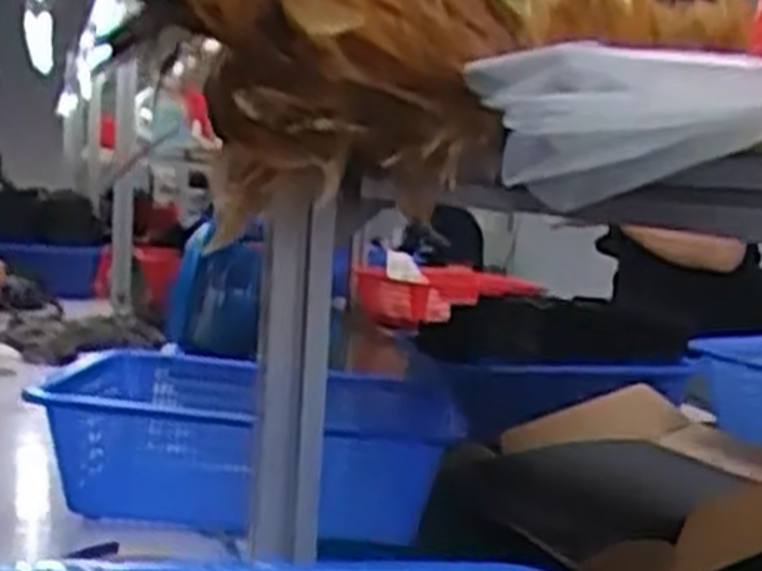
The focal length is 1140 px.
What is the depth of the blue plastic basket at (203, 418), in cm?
115.6
